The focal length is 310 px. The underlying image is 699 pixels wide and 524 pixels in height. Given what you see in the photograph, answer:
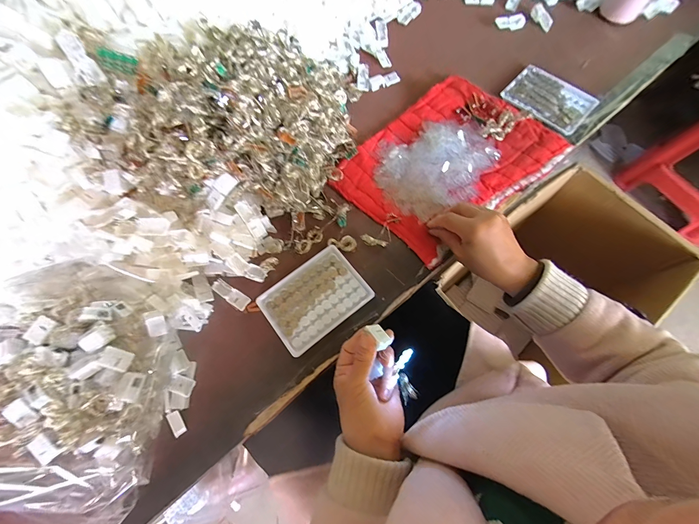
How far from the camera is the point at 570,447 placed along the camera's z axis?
20.7 cm

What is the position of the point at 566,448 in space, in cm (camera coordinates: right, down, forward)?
(14.4, 12.4, 20.7)

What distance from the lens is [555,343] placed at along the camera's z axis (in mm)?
372

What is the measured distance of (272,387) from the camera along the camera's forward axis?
38.0 centimetres

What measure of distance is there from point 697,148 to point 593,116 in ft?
3.416

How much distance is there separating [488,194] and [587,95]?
25.8 centimetres

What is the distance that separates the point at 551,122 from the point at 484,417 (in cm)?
47.9

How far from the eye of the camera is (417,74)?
1.907 feet

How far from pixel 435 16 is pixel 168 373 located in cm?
79.3

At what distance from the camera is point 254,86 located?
37.0 cm

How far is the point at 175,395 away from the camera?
373mm

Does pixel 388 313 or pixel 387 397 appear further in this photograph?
pixel 388 313

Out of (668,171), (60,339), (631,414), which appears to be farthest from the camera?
(668,171)

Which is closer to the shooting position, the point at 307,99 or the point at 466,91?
the point at 307,99

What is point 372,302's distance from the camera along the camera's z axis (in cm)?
41.0

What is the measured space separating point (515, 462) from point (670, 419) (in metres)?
0.104

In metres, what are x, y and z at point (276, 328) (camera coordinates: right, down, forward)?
(-0.093, 0.084, 0.397)

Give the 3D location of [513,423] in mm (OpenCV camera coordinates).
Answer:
(130, 127, 246)

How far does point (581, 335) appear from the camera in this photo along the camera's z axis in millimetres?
347

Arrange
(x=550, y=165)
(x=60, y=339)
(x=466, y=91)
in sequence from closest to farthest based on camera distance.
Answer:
(x=60, y=339), (x=550, y=165), (x=466, y=91)

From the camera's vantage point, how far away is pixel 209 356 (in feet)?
1.317

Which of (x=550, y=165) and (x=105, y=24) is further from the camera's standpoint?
(x=550, y=165)

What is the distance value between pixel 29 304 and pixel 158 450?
25.0 cm
